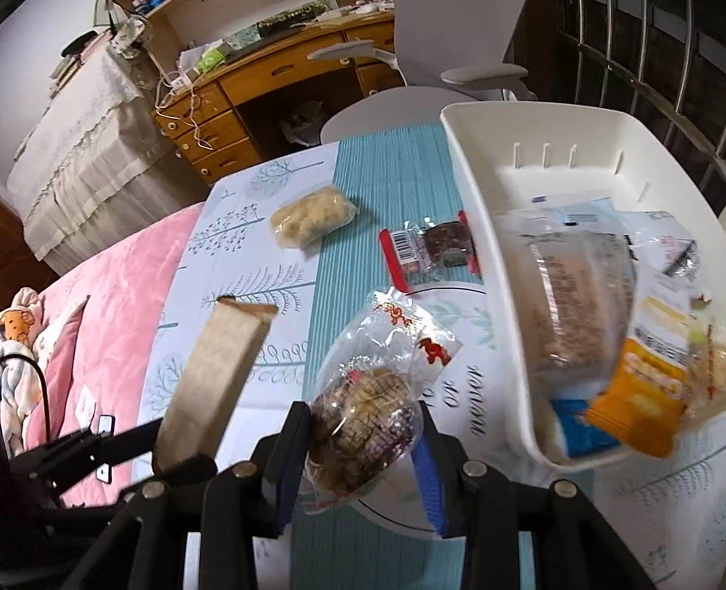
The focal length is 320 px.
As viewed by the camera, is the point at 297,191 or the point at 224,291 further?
the point at 297,191

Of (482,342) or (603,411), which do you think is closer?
(603,411)

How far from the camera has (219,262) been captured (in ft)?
1.20

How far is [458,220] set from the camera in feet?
0.97

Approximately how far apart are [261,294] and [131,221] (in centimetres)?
152.7

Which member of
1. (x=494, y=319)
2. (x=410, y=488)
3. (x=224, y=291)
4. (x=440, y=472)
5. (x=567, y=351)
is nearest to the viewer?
(x=440, y=472)

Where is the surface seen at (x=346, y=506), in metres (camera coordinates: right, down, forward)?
(-0.011, 0.154, 0.192)

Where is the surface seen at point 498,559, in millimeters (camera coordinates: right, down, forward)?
(27, 51, 41)

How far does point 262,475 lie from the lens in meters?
0.07

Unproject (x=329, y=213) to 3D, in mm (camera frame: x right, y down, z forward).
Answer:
(-32, -79, 297)

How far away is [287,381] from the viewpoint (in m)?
0.26

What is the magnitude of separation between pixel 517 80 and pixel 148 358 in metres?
0.95

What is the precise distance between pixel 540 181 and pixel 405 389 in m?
0.31

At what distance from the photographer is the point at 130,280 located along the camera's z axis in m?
0.64

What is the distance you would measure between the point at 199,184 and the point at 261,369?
4.728 ft

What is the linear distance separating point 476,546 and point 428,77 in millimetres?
1096

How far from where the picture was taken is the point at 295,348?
0.893 feet

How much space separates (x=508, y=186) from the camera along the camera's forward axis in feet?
1.00

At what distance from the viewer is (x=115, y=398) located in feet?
1.56

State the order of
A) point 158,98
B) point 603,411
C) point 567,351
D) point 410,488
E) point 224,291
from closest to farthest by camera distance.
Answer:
point 603,411 → point 567,351 → point 410,488 → point 224,291 → point 158,98

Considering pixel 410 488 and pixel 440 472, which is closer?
pixel 440 472

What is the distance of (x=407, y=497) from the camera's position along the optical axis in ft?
0.61

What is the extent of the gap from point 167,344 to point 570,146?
53.2 cm
